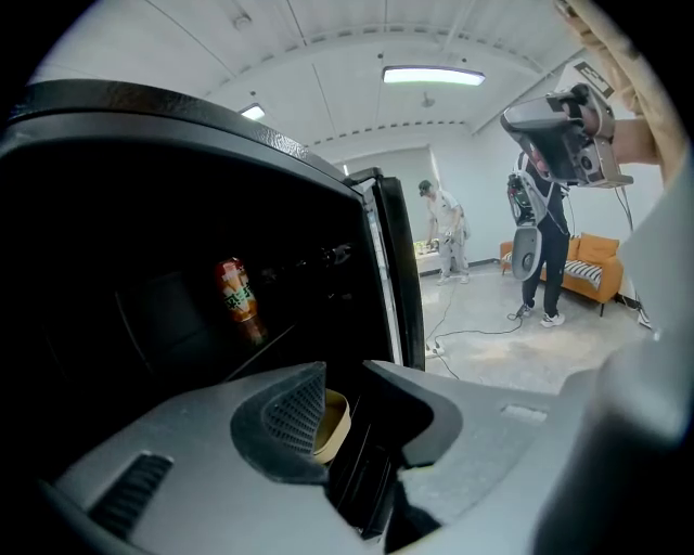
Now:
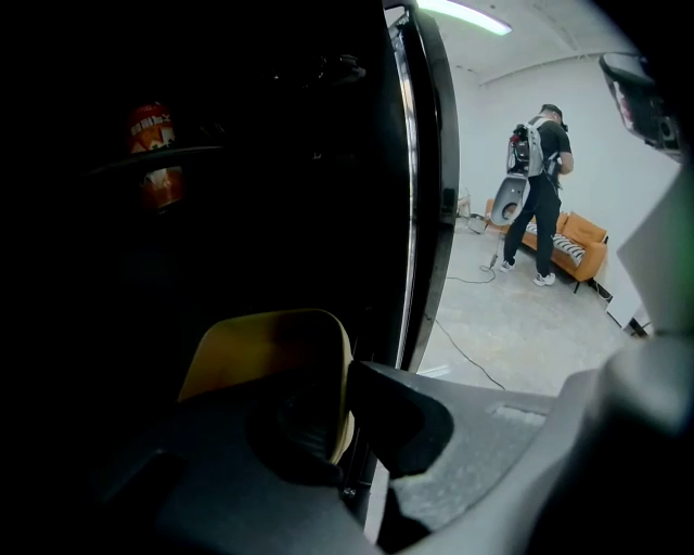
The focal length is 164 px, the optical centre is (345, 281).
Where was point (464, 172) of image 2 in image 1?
[474, 221]
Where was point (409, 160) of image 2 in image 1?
[383, 295]
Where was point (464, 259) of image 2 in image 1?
[484, 309]
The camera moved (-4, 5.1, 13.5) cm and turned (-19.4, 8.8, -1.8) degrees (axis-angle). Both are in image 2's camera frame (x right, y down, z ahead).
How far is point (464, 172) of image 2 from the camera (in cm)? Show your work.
Match in image 1: (474, 221)
Lens distortion: too large to triangulate
Estimated depth ≈ 242.6 cm
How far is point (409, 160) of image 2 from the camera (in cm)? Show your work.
Match in image 1: (383, 295)
Lens distortion: too large to triangulate
Estimated depth ≈ 13.5 cm
